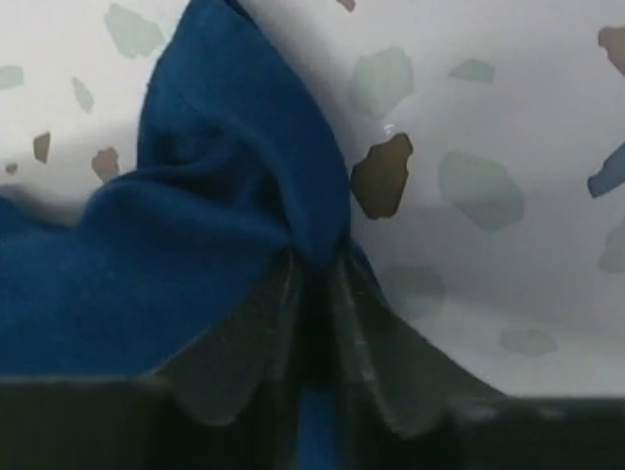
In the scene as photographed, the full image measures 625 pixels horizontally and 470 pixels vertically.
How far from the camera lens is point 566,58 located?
11.6 cm

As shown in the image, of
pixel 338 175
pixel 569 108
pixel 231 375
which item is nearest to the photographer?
pixel 231 375

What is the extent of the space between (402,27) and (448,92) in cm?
1.5

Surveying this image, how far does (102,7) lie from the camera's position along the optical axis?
0.15m

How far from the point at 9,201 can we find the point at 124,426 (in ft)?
0.57

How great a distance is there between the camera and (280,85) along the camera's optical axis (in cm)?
13.5

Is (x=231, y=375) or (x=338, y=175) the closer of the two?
(x=231, y=375)

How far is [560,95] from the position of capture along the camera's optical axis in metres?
0.12

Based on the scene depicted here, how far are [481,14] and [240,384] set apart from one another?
0.254ft

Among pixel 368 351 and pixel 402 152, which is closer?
pixel 368 351

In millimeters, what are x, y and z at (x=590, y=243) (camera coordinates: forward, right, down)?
(130, 52, 2)

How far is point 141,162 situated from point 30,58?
0.130ft

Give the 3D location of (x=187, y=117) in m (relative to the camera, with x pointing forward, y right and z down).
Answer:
(0.147, -0.027, -0.025)

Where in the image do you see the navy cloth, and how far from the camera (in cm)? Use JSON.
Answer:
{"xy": [219, 173], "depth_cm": 15.0}

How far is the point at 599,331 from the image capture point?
0.451ft

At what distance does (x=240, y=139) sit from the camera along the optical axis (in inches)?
5.57

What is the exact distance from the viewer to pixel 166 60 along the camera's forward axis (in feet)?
0.47

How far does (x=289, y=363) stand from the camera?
10.3 centimetres
